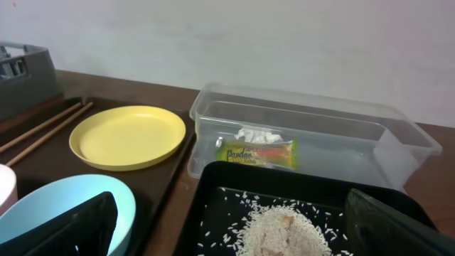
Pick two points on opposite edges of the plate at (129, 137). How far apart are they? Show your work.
True size ≈ 17.6 cm
Edges: (70, 138), (183, 138)
Apparent size = 183 − 70 = 113 px
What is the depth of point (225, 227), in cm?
26.9
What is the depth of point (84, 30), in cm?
60.0
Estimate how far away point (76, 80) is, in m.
0.61
